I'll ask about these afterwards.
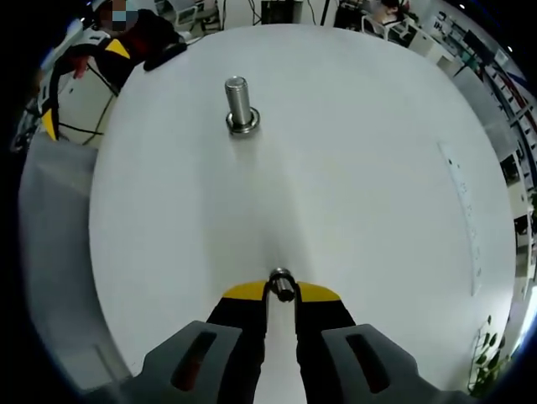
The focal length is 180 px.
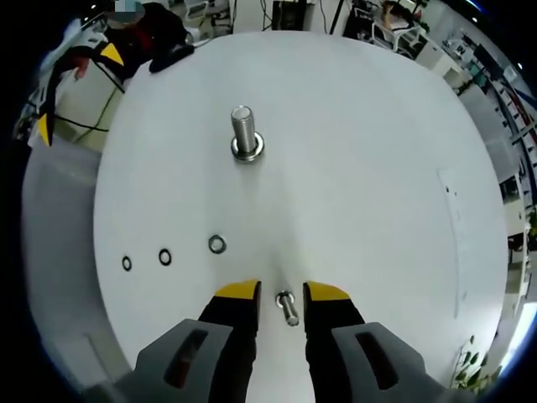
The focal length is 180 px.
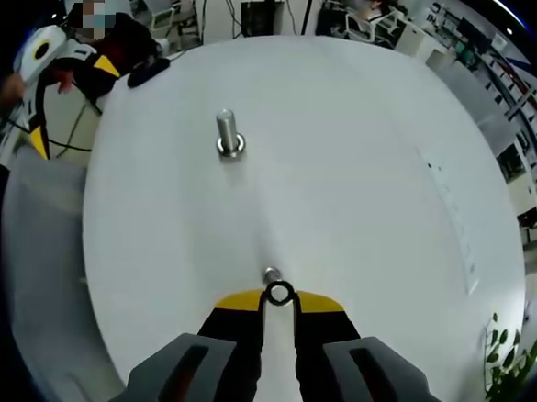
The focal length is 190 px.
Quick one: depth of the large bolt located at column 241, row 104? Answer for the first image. About 5.5 inches.
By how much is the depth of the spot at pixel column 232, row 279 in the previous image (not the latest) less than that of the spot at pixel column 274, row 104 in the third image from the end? 1.2 inches.
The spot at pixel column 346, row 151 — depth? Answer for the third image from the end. About 7.0 inches.
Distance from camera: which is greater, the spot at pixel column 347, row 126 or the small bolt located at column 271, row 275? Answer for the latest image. The spot at pixel column 347, row 126.
